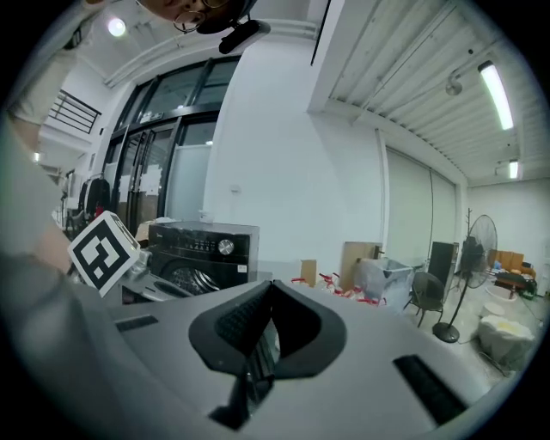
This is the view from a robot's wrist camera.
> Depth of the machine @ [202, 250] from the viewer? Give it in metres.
Its depth is about 0.55 m.
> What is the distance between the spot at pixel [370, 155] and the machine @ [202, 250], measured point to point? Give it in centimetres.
Best guess: 223 cm.
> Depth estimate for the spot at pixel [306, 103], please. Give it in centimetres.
It's roughly 147 cm from the lens.
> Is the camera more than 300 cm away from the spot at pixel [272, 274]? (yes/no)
no
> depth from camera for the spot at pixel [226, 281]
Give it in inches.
22 in from the camera.
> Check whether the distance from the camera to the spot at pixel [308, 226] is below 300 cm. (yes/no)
yes
